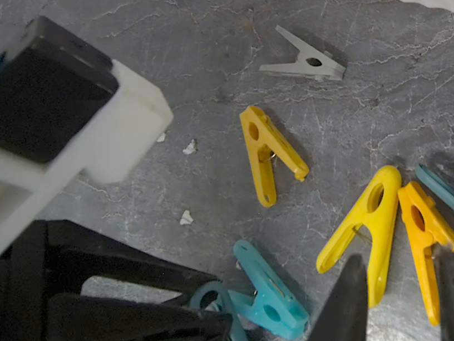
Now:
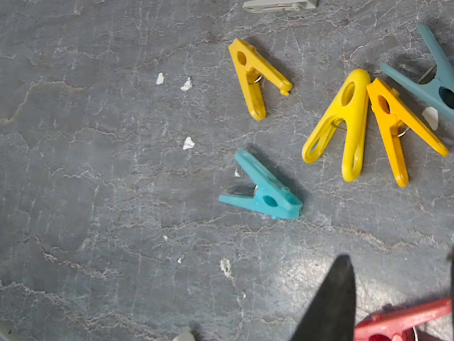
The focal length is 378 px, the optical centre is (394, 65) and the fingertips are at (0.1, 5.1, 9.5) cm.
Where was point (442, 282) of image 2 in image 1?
out of view
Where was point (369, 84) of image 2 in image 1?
[400, 189]
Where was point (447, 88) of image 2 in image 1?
out of view
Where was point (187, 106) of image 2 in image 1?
[188, 173]
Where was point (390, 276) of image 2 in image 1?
out of view
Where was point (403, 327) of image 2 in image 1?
out of view
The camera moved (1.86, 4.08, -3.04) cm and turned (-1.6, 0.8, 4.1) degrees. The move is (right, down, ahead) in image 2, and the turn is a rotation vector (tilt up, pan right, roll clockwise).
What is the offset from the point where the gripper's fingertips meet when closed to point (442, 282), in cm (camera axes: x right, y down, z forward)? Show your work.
Match in image 1: out of view, so can't triangulate
Depth: about 19.0 cm
Right of the camera: about 2.4 cm
Down from the camera: about 10.2 cm
From the fingertips = (right, down, depth) - fingertips = (2.4, 10.2, 19.0) - (0.1, 5.1, 9.5) = (2.3, 5.1, 9.5) cm
Between the fingers? no
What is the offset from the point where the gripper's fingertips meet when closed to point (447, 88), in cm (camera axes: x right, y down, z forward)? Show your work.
Match in image 1: out of view, so can't triangulate
Depth: about 19.7 cm
Right of the camera = (x - centre x) * depth / focal length = (447 - 394) * 19.7 / 378 = 2.8 cm
Down from the camera = (y - centre y) * depth / focal length = (88 - 65) * 19.7 / 378 = 1.2 cm
From the fingertips = (right, down, depth) - fingertips = (2.8, 1.2, 19.7) - (0.1, 5.1, 9.5) = (2.7, -3.9, 10.2) cm
Between the fingers? no
